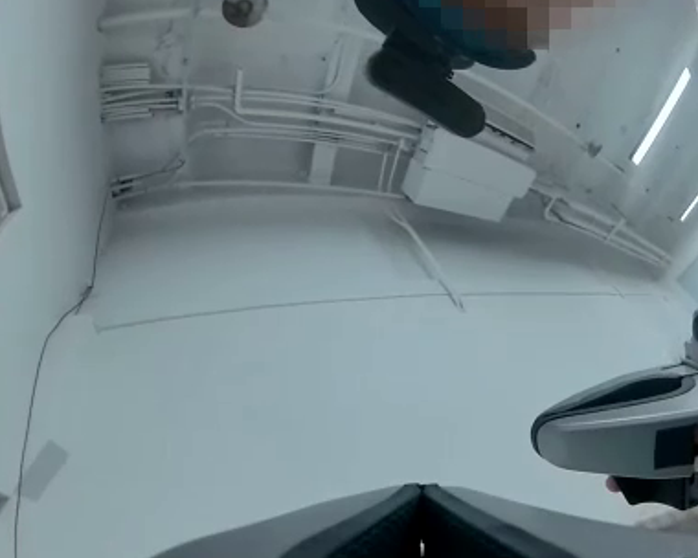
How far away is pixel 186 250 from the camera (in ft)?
4.636

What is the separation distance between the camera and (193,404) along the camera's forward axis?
2.657ft

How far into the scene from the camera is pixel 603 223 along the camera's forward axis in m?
2.342

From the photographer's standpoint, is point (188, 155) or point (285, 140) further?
point (285, 140)

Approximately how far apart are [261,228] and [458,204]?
1.354 meters

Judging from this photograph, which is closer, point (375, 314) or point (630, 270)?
point (375, 314)

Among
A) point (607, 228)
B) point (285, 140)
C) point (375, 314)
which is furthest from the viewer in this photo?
point (607, 228)

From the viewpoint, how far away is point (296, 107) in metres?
1.639

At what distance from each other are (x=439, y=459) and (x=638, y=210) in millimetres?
5734

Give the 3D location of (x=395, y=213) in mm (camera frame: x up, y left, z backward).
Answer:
(490, -333, -2079)

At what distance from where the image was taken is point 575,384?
106.0 centimetres

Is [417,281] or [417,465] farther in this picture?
[417,281]

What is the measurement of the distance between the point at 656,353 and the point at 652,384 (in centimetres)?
292.4

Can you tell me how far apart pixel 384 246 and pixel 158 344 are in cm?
127.3

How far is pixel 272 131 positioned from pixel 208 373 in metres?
1.413

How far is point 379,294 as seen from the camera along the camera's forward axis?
4.462 ft

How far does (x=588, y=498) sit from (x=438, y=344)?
35.92 inches

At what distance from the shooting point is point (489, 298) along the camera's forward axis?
152.8 centimetres

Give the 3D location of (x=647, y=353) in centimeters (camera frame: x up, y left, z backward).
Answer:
(-48.3, -246.2, -142.8)

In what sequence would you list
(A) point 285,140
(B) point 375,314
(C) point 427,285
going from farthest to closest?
(A) point 285,140 → (C) point 427,285 → (B) point 375,314

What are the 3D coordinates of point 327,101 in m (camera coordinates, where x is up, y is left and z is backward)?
(1.069, 0.162, -1.647)

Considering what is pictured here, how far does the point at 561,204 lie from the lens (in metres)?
2.167

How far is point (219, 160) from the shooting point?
1733mm
